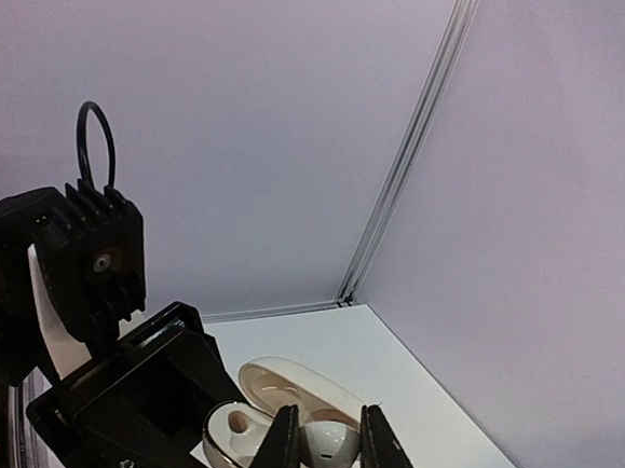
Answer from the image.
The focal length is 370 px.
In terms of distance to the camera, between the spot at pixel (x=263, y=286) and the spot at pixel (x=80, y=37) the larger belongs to the spot at pixel (x=263, y=286).
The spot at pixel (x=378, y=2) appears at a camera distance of 21.8 inches.
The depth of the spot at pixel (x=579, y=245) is 18.8 inches.
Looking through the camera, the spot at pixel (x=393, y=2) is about 22.3 inches away.
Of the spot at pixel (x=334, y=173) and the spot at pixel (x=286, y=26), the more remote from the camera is the spot at pixel (x=334, y=173).
